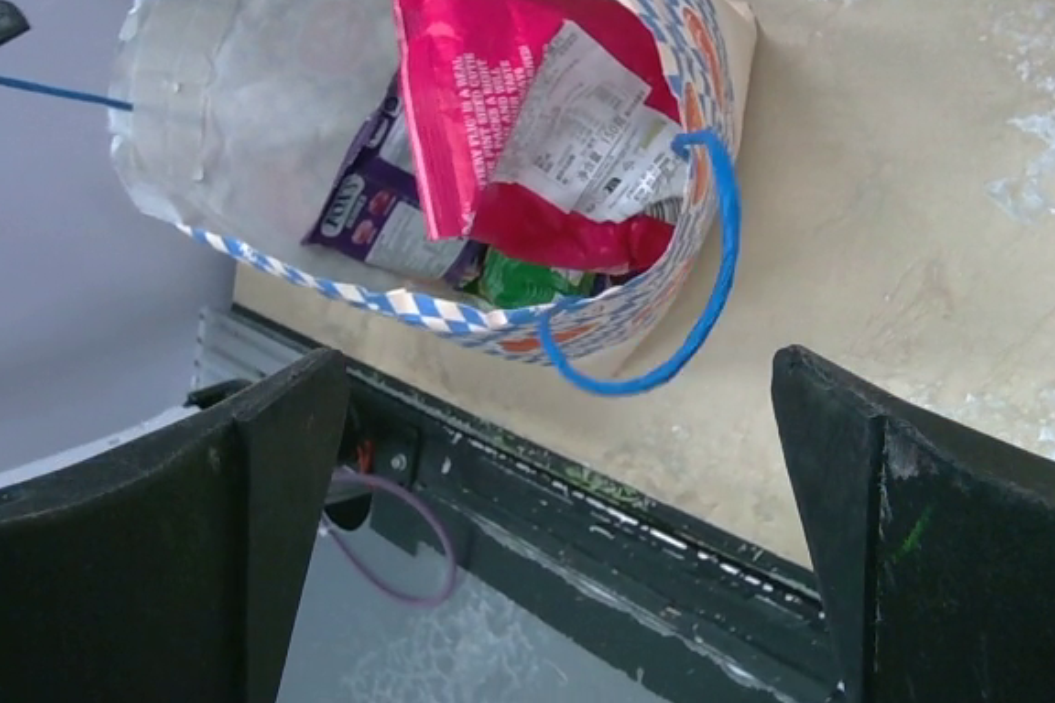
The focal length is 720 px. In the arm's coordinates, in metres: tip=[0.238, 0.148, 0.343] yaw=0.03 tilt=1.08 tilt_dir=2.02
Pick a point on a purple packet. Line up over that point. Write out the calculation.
Purple packet: pixel (361, 216)
Going straight down, the gripper lands at: (908, 328)
Offset right in the picture ~ -0.285 m
Offset up in the picture ~ 0.072 m
Picture right, in the arm's axes = (cos(yaw), sin(yaw)) = (cos(0.03), sin(0.03)) = (1.000, 0.030)
Picture up, in the arm's axes = (-sin(yaw), cos(yaw)) = (-0.030, 1.000)
Move = offset right * picture right + offset up * picture up = -0.285 * (1.000, 0.030) + 0.072 * (-0.030, 1.000) = (-0.287, 0.063) m
New position = tip + move = (0.238, 0.148) + (-0.287, 0.063) = (-0.049, 0.211) m
Length of the move = sqrt((-0.287)**2 + 0.063**2) = 0.294 m
Lined up already (within 0.02 m)? 0.294 >= 0.02, so no
